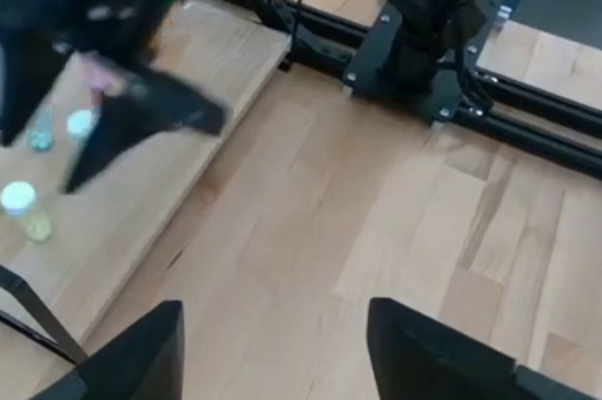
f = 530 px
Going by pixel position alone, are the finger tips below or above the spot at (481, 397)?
In the frame, the finger tips are above the spot at (481, 397).

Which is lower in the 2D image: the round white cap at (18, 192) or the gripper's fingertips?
The gripper's fingertips are lower in the 2D image.

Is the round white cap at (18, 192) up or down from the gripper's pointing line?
It's down in the gripper's frame.

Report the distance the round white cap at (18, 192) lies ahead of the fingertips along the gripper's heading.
Looks like 30.5 cm.

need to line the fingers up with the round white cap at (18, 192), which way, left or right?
It's left for the round white cap at (18, 192).

